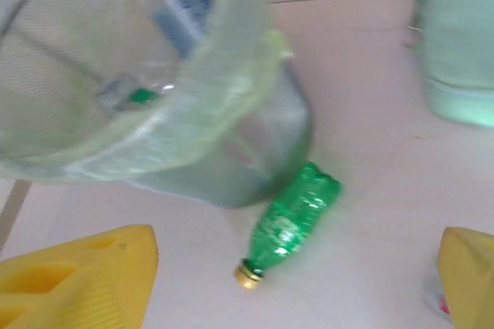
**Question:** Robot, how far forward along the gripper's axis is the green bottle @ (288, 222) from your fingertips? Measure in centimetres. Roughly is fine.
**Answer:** 24

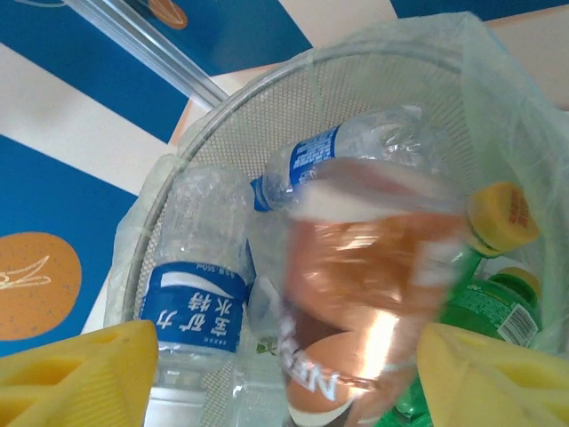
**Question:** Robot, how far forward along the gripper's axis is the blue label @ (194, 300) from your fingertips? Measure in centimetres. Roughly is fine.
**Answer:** 8

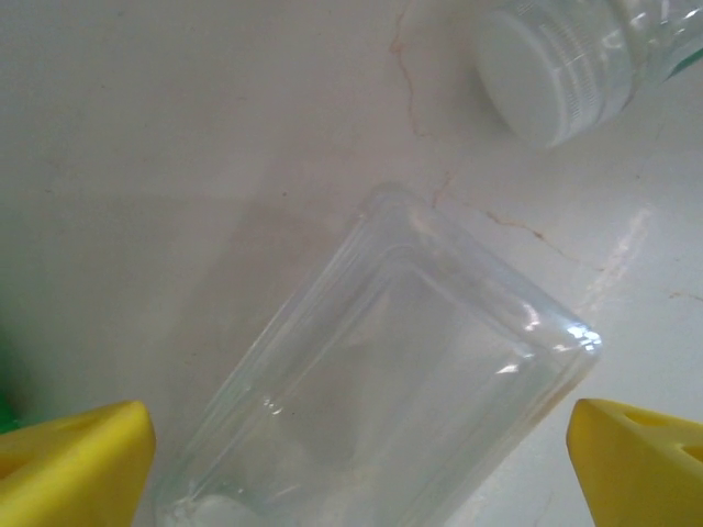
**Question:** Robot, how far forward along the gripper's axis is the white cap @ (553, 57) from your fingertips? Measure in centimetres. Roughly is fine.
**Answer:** 4

